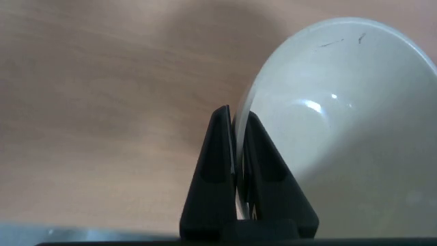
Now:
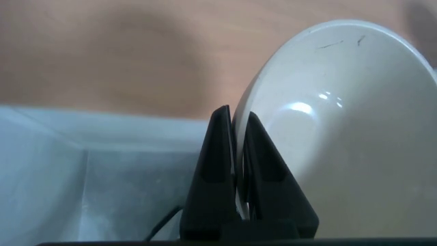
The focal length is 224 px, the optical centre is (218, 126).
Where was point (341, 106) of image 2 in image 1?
moved
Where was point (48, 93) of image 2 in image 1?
out of view
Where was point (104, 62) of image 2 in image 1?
[43, 135]
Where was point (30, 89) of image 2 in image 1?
out of view
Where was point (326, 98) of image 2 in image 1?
moved
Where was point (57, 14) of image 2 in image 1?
out of view
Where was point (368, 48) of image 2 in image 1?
moved
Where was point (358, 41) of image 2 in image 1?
moved
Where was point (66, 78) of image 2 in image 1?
out of view
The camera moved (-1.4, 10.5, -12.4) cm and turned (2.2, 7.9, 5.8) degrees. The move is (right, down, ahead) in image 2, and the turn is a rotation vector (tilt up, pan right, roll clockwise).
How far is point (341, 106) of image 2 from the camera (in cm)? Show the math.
In image 1: it moved, so can't triangulate
Estimated depth ≈ 16.4 cm
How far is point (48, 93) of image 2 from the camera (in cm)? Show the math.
In image 1: out of view, so can't triangulate
Estimated depth ≈ 25.0 cm
